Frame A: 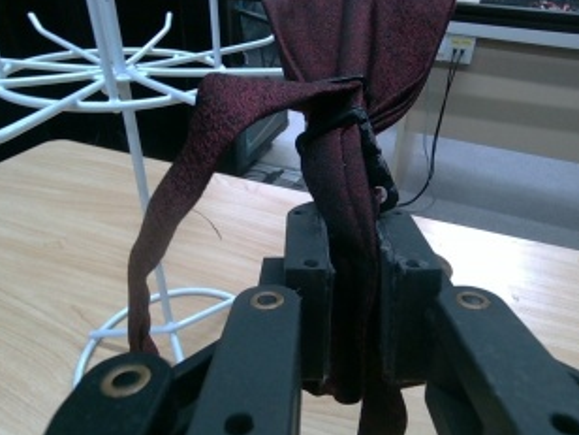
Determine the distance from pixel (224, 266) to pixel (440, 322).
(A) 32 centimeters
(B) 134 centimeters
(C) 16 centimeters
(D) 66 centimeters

(A)

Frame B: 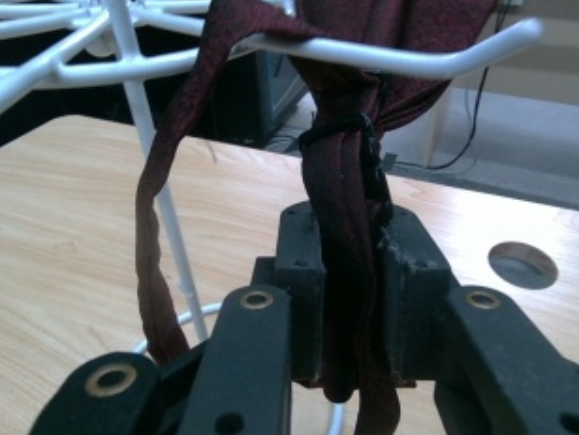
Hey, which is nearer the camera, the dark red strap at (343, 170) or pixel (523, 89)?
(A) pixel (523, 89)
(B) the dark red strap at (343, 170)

(B)

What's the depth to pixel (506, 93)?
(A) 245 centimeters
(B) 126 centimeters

(B)

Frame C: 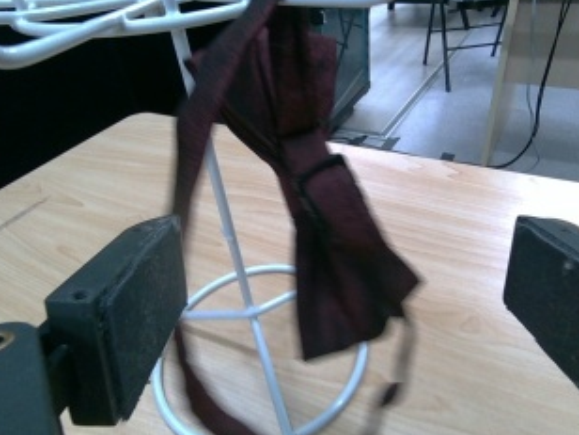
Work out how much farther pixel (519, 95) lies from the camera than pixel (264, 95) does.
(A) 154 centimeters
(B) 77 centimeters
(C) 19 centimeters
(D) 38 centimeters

(A)

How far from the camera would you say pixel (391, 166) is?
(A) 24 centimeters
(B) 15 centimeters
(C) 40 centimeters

(C)

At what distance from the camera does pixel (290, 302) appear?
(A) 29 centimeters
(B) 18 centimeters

(A)

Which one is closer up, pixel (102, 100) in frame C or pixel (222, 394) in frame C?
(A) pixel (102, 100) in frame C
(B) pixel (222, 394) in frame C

(B)

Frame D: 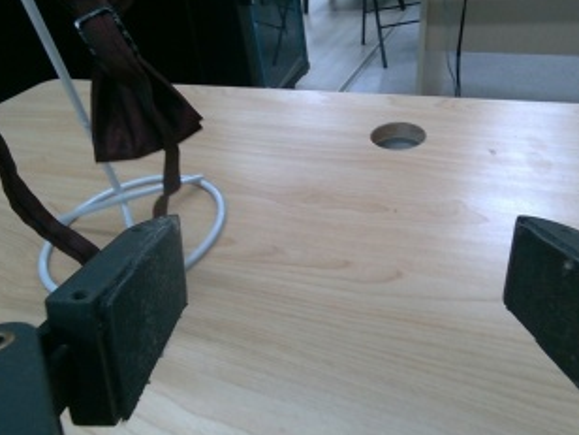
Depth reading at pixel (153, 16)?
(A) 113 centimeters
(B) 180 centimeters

(A)

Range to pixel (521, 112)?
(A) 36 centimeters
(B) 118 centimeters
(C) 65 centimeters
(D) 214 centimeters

(A)

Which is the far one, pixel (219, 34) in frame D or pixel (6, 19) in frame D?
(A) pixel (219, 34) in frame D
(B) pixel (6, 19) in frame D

(A)

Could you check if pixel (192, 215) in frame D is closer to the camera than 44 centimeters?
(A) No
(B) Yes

(B)

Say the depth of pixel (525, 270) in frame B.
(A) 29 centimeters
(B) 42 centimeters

(A)

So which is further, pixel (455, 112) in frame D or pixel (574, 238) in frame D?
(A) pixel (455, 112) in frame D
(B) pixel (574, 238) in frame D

(A)

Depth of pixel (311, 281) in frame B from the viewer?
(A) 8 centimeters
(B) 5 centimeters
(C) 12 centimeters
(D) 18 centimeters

(A)

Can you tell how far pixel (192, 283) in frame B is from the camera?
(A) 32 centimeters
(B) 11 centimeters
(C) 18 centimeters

(C)

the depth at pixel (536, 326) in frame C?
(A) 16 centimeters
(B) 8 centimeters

(B)

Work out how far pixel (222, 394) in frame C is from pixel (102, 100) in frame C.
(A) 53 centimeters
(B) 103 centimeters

(B)

